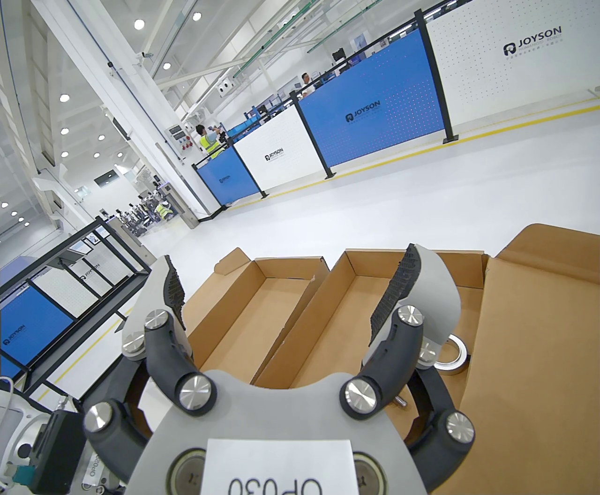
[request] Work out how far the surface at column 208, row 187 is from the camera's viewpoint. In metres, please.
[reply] 4.410 metres.
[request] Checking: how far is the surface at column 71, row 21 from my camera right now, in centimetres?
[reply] 266.7 centimetres.
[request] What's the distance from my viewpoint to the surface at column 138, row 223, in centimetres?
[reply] 512.1 centimetres.
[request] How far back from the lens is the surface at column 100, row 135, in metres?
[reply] 4.988 metres.
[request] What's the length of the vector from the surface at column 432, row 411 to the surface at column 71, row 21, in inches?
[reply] 195.6 inches.
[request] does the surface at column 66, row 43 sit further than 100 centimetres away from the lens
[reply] Yes.
